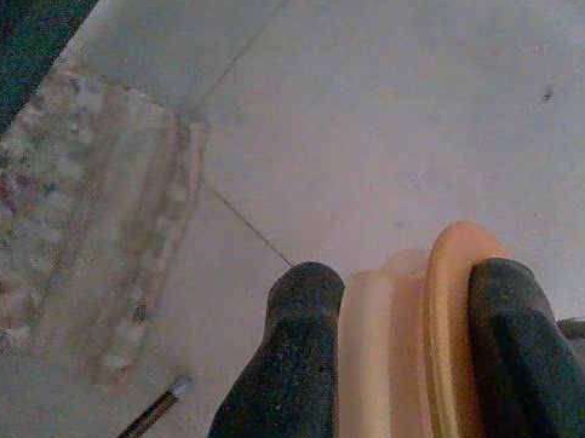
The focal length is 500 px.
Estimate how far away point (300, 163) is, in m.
0.638
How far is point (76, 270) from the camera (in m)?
0.656
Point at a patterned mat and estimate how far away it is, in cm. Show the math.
Position in the image: (68, 219)
Edges: (28, 354), (124, 86)
Apparent size = √((124 - 28)² + (354 - 86)²) = 285 px
Real size ≈ 38.8 cm
Distance = focal length × real size / apparent size = 500 × 38.8 / 285 = 68.1 cm
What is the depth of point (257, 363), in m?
0.069
